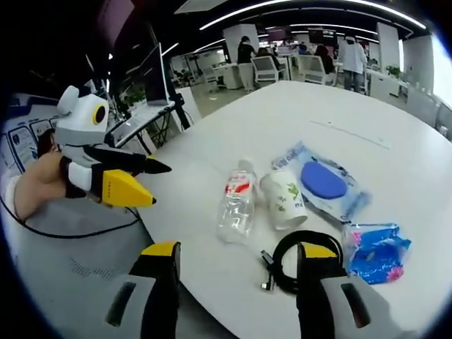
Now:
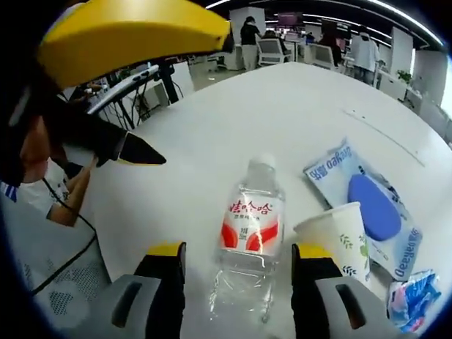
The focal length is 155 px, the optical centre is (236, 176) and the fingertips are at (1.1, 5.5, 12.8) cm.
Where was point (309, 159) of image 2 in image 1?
[275, 156]
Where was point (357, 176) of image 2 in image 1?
[310, 163]
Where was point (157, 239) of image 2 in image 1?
[177, 213]
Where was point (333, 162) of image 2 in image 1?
[291, 156]
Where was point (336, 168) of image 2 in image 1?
[294, 159]
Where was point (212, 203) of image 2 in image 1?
[215, 187]
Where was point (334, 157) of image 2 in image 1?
[291, 153]
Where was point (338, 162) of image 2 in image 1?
[295, 156]
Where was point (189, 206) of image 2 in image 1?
[202, 191]
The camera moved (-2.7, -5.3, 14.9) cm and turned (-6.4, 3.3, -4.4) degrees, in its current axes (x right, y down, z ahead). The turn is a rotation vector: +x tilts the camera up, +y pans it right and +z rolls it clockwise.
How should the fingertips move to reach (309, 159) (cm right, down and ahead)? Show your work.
In image 1: (275, 156)
Lens distortion: too large to triangulate
Estimated depth ≈ 21.8 cm
Right of the camera ≈ 11.1 cm
Down from the camera ≈ -2.7 cm
Offset = (right, down, depth) - fingertips = (11.1, -2.7, 21.8) - (1.1, 5.5, 12.8) = (10.0, -8.2, 9.0) cm
Would the fingertips close on that exact spot? no
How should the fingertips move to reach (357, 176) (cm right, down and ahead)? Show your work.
In image 1: (310, 163)
Lens distortion: too large to triangulate
Estimated depth ≈ 17.1 cm
Right of the camera ≈ 17.2 cm
Down from the camera ≈ 0.0 cm
Offset = (right, down, depth) - fingertips = (17.2, 0.0, 17.1) - (1.1, 5.5, 12.8) = (16.1, -5.5, 4.3) cm
Would the fingertips close on that exact spot? no
